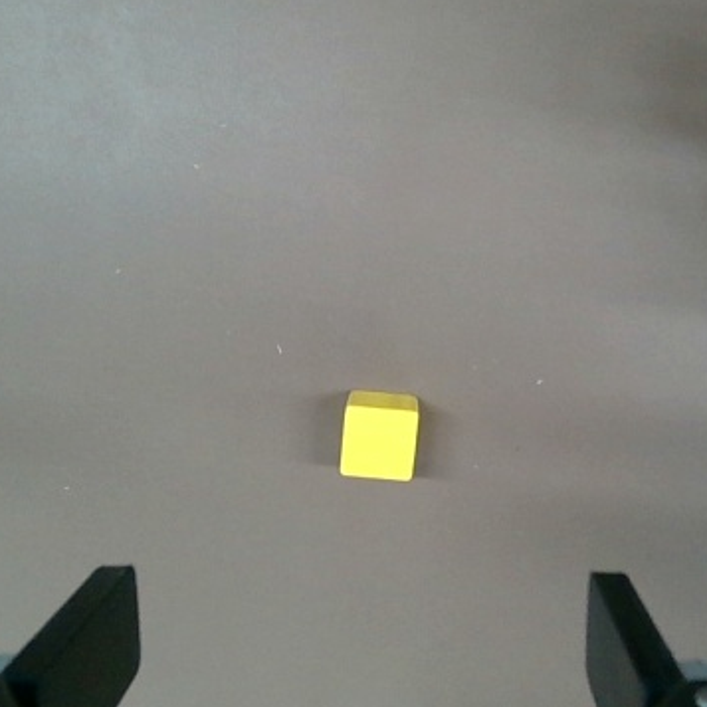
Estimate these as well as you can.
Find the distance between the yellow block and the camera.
52.0 centimeters
